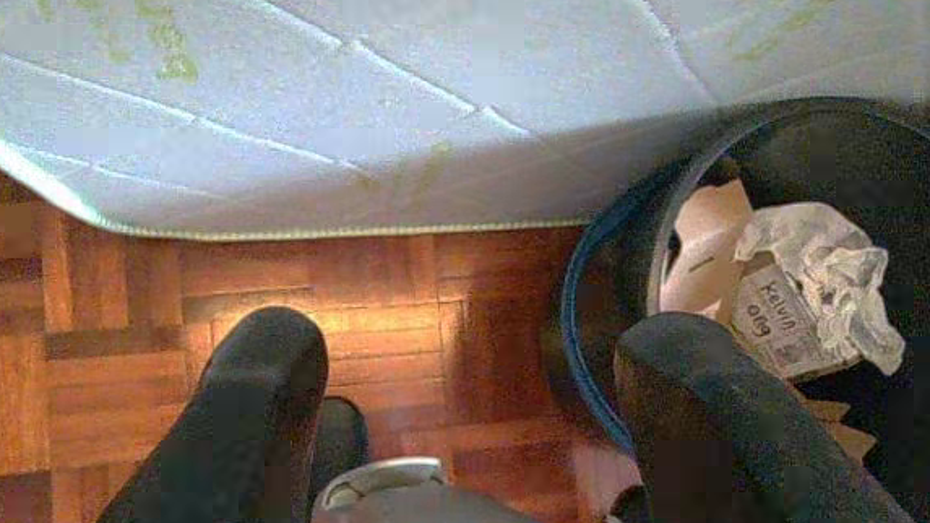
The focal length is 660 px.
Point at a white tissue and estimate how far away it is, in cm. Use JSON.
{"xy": [822, 252], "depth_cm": 51.8}
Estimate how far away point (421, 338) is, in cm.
64.5
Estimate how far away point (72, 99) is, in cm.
30.0
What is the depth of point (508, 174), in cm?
48.8
